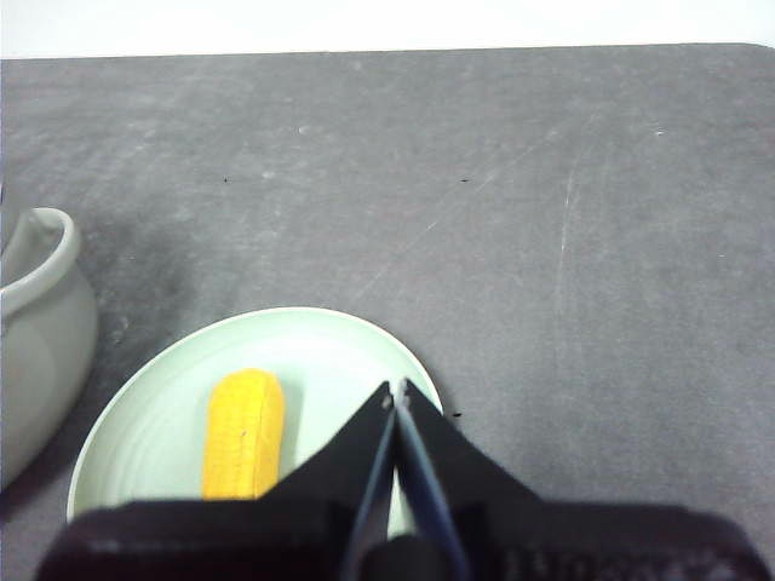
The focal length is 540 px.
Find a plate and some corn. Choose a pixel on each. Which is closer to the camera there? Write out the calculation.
Plate: at (147, 424), depth ≈ 33.1 cm
Corn: at (244, 431), depth ≈ 28.9 cm
Compare the depths: 28.9 < 33.1
Answer: corn
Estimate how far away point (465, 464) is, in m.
0.09
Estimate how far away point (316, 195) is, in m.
0.51
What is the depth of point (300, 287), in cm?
42.1
